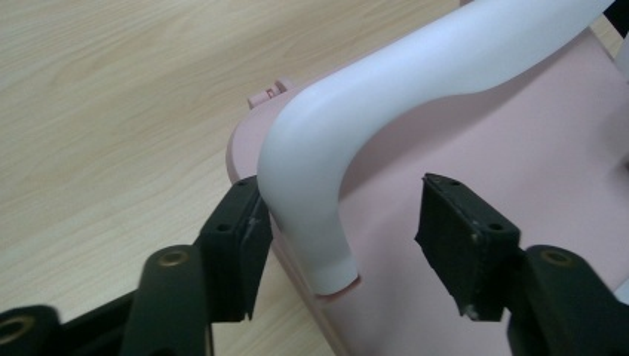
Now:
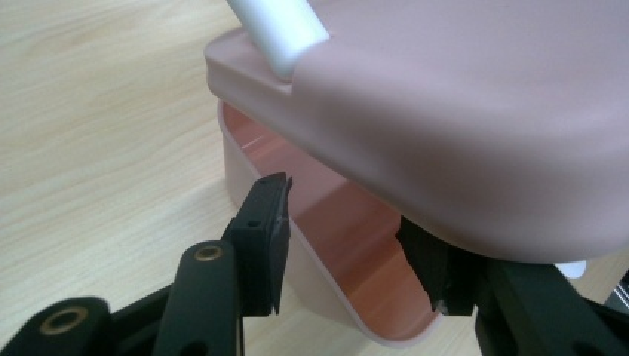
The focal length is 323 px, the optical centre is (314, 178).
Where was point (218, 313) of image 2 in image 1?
on the gripper
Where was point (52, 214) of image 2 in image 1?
[84, 248]
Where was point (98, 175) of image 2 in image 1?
[124, 207]
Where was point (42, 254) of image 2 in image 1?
[77, 288]
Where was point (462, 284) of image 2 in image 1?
on the gripper
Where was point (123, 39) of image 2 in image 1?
[142, 59]
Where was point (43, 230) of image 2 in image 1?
[77, 264]
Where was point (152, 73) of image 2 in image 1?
[172, 95]
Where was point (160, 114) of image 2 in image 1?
[182, 140]
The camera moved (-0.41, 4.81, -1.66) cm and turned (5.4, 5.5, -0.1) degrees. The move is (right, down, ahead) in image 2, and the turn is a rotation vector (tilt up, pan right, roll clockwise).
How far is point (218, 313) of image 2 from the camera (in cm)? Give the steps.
Match in image 1: it moves with the camera, so can't triangulate
Estimated depth ≈ 5.4 cm
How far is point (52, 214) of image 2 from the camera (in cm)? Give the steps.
Match in image 1: (84, 248)
Lens distortion: small
Without the rotation = (84, 248) rotated by (-5.4, -5.5, 0.1) degrees = (26, 287)
Parallax in y = 287 − 214 = 73 px
Pixels from centre = 287 − 178 = 109 px
Depth = (focal length × move down − pixels from centre × move ahead) / parallax = (323 × 4.81 − 109 × (-1.66)) / 73 = (1553.63 − (-180.94)) / 73 = 1734.57 / 73 = 23.8 cm
